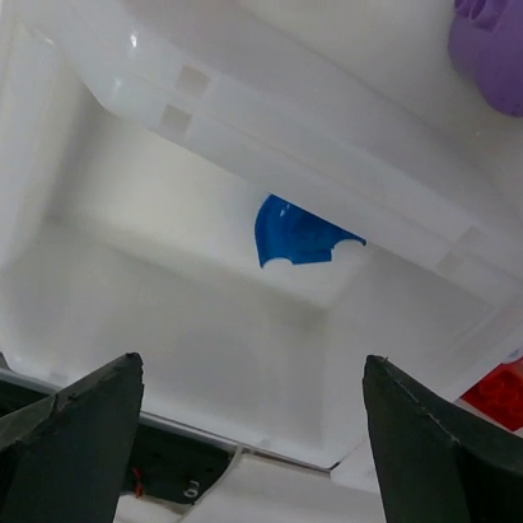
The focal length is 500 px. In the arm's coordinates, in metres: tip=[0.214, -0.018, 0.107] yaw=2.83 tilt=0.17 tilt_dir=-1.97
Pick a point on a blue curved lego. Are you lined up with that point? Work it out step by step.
Blue curved lego: pixel (293, 234)
Going straight down, the gripper lands at: (254, 203)
Error right in the image ≈ 0.017 m
Error up in the image ≈ -0.006 m
Image right, in the arm's axes = (cos(yaw), sin(yaw)) = (cos(2.83), sin(2.83)) = (-0.952, 0.307)
Image up, in the arm's axes = (-sin(yaw), cos(yaw)) = (-0.307, -0.952)
Move = error right × image right + error up × image up = 0.017 × (-0.952, 0.307) + (-0.006) × (-0.307, -0.952) = (-0.014, 0.011) m
New position = tip + move = (0.214, -0.018) + (-0.014, 0.011) = (0.200, -0.007) m
Distance to move = √((-0.014)² + 0.011²) = 0.018 m
Lined up (within 0.02 m)? 0.018 < 0.02, so yes
